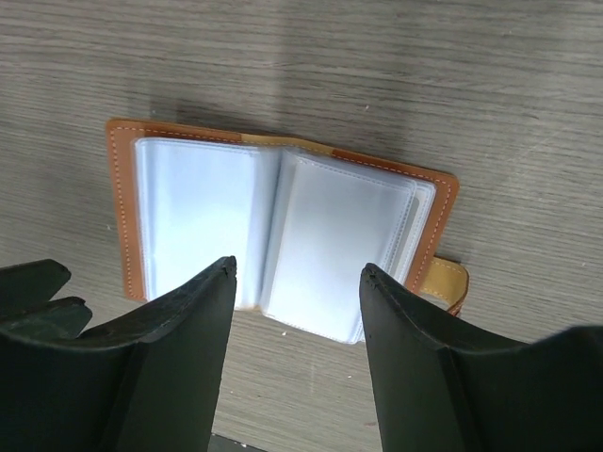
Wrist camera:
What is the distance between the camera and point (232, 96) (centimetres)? 17
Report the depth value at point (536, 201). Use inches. 6
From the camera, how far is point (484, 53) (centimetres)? 14
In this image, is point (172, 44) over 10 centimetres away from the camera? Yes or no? Yes
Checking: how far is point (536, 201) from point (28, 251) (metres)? 0.31
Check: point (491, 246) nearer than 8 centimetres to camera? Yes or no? No
